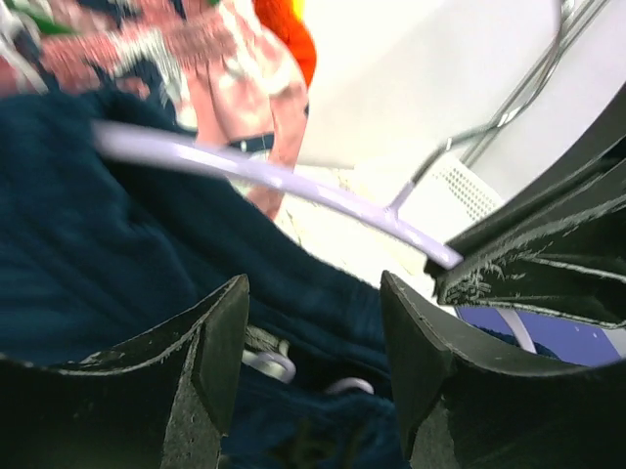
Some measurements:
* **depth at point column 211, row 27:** 0.238 m
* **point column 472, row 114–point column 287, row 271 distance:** 0.897 m
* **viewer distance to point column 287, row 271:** 0.157 m
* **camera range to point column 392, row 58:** 0.718 m
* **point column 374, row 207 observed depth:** 0.132 m
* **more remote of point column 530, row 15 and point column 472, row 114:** point column 472, row 114
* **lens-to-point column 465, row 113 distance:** 0.899 m
